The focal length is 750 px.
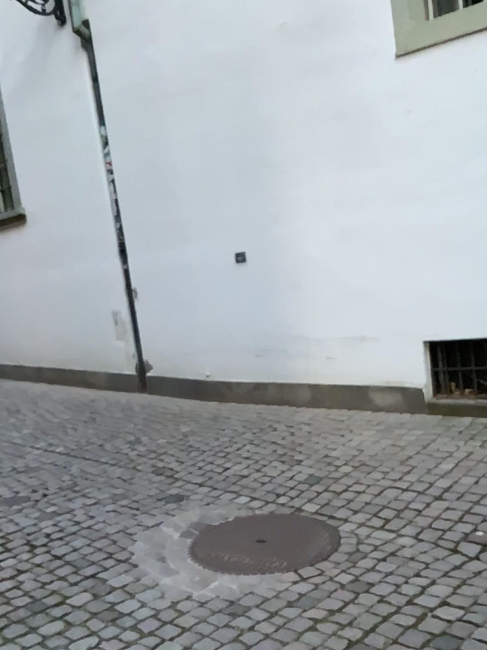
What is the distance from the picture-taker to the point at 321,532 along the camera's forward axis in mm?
3564

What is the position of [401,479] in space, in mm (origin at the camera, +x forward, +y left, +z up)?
(4068, -870, -853)

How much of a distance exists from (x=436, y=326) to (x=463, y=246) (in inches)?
22.3

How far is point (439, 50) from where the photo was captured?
4.69 metres

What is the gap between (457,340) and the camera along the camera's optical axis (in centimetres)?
487

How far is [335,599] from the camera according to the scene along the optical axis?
2.86 m

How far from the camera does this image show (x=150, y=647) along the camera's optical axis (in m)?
2.61

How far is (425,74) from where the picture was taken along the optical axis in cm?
478

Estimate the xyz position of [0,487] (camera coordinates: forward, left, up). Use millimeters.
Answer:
(4673, 1540, -1024)

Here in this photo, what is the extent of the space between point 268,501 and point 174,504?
0.53m

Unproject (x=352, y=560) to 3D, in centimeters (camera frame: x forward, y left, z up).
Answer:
(321, -48, -102)

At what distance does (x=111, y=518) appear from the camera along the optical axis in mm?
3969

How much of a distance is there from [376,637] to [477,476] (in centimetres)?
161

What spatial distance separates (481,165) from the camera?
15.2ft

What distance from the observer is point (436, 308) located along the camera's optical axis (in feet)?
16.3
